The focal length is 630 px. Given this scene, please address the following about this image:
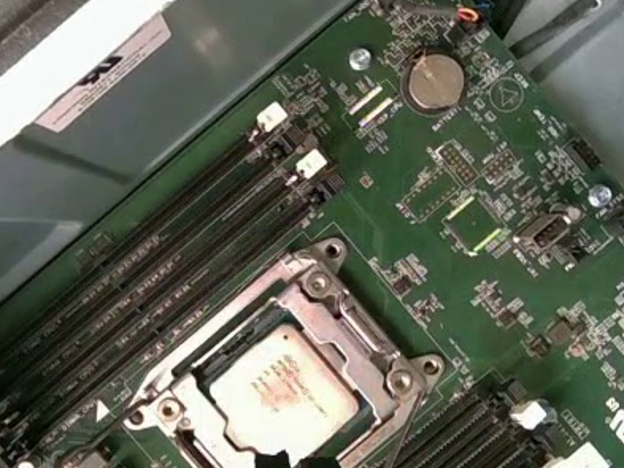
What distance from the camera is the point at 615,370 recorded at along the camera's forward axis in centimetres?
24.0

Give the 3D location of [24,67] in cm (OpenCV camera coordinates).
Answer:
(-3.6, -2.1, 7.6)

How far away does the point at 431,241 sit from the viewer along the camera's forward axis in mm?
233

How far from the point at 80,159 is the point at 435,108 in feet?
0.43

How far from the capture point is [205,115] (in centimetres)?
21.6

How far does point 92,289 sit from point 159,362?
36mm

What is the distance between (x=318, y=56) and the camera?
0.23m

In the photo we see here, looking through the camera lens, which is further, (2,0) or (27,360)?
(27,360)

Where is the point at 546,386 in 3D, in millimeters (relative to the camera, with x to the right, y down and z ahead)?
(86, 56, 237)

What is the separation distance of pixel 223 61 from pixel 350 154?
0.233 ft

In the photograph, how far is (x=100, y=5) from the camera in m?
0.08

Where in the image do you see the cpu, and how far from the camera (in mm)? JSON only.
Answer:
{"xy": [280, 391], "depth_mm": 221}

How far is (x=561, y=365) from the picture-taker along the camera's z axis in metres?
0.24

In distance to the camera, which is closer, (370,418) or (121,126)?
(121,126)

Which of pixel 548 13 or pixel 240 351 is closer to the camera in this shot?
pixel 240 351

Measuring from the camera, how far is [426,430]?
0.23 metres

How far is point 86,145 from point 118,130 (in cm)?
1.1

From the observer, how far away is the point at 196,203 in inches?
8.76
